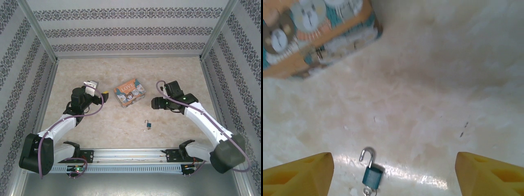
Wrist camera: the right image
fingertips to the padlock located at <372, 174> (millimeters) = 148
